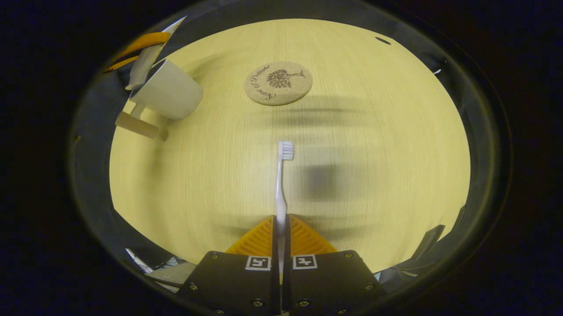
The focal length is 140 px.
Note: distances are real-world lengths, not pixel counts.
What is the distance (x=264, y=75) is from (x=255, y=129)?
0.346 ft

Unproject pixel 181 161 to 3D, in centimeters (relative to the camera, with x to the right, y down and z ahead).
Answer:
(-14.7, -1.8, 18.7)

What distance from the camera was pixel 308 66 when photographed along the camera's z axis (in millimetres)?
166

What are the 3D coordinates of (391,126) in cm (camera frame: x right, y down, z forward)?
(15.1, -6.9, 14.0)

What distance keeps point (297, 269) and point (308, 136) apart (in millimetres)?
147

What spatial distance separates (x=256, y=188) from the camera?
0.543 ft

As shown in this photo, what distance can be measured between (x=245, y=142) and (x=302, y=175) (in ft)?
0.27

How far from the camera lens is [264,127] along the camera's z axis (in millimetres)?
169

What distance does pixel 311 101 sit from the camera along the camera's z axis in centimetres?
16.2

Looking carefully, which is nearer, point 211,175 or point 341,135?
point 341,135

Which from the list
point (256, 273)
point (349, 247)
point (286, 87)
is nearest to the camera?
point (256, 273)

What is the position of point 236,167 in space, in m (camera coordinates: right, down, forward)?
(-0.050, -0.006, 0.171)

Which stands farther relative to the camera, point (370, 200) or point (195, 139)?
point (195, 139)

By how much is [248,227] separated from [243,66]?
11.41 inches

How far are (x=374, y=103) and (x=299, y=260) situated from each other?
0.22 metres

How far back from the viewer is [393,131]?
0.458 ft

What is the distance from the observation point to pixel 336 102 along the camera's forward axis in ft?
0.51

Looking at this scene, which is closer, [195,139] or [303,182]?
[303,182]

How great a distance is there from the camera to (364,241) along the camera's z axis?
140 millimetres

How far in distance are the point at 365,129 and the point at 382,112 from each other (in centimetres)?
4.6

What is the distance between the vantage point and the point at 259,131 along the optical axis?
17.0 cm

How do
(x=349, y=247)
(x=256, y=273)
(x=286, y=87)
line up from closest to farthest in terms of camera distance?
(x=256, y=273) → (x=349, y=247) → (x=286, y=87)

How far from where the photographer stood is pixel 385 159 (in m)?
0.14
